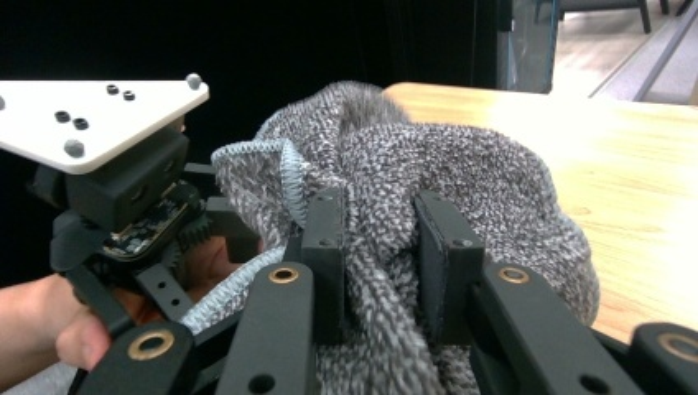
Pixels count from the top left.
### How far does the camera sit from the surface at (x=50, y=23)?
71.1 cm

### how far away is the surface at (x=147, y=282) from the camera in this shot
14.0 cm

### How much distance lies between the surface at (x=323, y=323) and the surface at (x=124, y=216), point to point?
10.1 cm

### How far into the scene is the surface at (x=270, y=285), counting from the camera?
6.7 cm

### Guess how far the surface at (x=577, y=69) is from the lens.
208.5 cm

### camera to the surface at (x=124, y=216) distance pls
13.5 cm

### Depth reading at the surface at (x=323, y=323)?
7.6 cm

